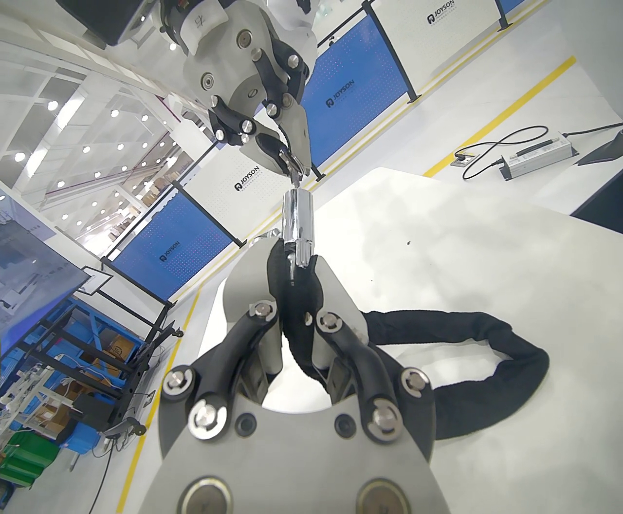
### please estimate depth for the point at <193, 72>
Its depth is about 0.17 metres.

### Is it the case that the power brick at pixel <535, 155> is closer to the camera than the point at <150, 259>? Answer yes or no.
Yes.

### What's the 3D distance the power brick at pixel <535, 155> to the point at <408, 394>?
Around 1.43 metres.

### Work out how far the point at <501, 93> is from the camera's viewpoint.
It's roughly 1.55 metres from the lens.

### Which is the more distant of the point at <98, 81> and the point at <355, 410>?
I'd go with the point at <98, 81>.

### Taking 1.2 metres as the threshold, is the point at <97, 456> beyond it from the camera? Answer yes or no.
Yes.

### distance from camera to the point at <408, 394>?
Around 0.07 metres.

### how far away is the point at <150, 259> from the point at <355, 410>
I'd say 3.85 metres.

